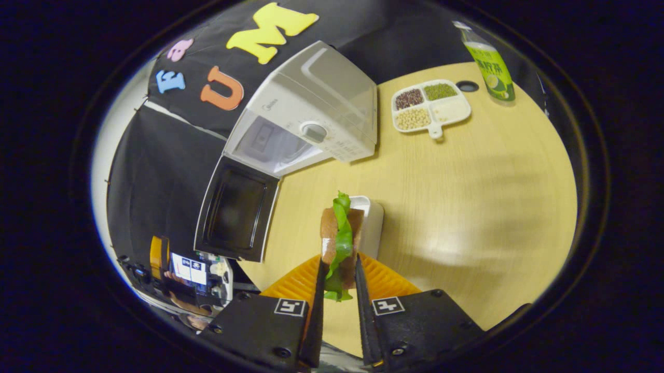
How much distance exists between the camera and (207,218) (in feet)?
1.329

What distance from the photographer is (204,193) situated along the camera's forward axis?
39.25 inches

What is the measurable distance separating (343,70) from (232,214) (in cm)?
56.4

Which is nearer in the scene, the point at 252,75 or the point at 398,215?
the point at 398,215

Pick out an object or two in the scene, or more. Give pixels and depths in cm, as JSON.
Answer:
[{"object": "sandwich", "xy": [339, 235], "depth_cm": 12.3}]

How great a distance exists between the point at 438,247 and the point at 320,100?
28.5cm

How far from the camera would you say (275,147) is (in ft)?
1.686

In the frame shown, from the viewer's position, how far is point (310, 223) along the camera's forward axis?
38.6cm

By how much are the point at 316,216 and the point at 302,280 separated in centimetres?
28.7

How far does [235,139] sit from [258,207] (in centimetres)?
28.7

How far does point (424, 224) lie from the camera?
0.656 feet

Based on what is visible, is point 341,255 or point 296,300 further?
point 341,255

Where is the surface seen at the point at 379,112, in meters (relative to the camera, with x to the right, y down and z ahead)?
(0.111, -0.213, 0.352)

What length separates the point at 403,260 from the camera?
0.200 meters

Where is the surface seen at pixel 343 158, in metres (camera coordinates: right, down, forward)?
(0.020, -0.072, 0.325)

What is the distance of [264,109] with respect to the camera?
204 millimetres

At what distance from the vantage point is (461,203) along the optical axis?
16.9 cm

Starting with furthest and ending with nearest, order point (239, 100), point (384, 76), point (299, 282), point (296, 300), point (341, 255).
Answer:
point (239, 100) > point (384, 76) > point (341, 255) > point (299, 282) > point (296, 300)
